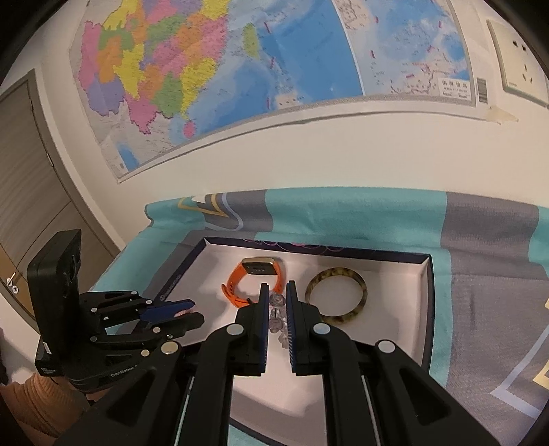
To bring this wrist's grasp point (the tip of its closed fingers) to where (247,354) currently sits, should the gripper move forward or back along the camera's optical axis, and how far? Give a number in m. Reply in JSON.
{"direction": "back", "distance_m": 0.059}

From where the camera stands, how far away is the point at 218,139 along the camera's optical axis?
296mm

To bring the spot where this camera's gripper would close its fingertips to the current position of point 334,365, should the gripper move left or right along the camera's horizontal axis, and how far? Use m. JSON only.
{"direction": "right", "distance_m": 0.018}

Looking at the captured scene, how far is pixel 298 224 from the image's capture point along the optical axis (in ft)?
1.027

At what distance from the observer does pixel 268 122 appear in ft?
0.805

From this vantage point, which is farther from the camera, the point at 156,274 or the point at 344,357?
the point at 156,274

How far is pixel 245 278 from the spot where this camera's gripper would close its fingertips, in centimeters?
13.2

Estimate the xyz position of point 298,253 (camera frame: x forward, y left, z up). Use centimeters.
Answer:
(23.5, -2.5, -1.8)

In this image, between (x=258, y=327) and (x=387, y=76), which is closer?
(x=258, y=327)

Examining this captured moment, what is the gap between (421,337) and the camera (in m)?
0.129

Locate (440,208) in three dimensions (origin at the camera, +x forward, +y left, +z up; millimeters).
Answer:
(193, -195, 34)

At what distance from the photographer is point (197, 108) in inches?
10.49

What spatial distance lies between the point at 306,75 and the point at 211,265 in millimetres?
277

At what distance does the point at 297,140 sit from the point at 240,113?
0.090m

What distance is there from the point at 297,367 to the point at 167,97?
40.3 centimetres

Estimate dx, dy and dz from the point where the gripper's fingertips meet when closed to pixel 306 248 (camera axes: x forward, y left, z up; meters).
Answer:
(0.097, -0.032, 0.025)

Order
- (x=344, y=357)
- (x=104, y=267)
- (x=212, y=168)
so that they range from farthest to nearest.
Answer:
(x=104, y=267)
(x=212, y=168)
(x=344, y=357)

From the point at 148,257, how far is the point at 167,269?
0.329 ft

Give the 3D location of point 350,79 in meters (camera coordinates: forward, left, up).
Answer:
(0.166, -0.079, 0.167)

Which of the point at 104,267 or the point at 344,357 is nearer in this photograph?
the point at 344,357

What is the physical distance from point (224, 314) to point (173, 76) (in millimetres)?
362

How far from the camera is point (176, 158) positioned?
1.217 ft

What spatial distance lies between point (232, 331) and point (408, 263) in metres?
0.176

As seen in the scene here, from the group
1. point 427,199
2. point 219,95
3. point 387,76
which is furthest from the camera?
point 219,95

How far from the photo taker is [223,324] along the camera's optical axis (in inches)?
8.36

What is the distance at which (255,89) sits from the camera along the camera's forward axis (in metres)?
0.217

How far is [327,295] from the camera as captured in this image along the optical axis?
20.2 cm
